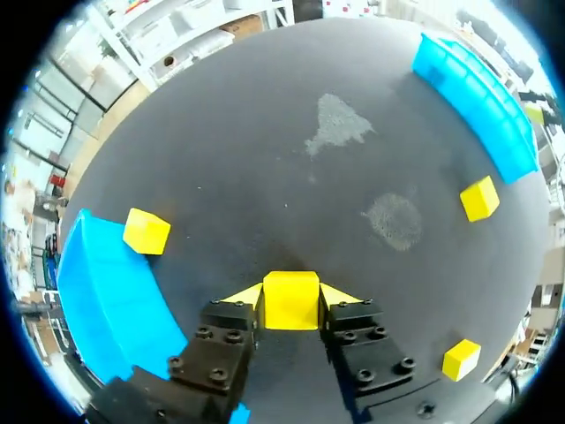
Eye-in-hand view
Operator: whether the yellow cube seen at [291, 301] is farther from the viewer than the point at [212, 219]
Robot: No
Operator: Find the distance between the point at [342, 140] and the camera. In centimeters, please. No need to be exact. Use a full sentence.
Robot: The scene depth at the point at [342, 140] is 14 cm.
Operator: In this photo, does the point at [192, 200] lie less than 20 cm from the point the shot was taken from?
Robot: Yes
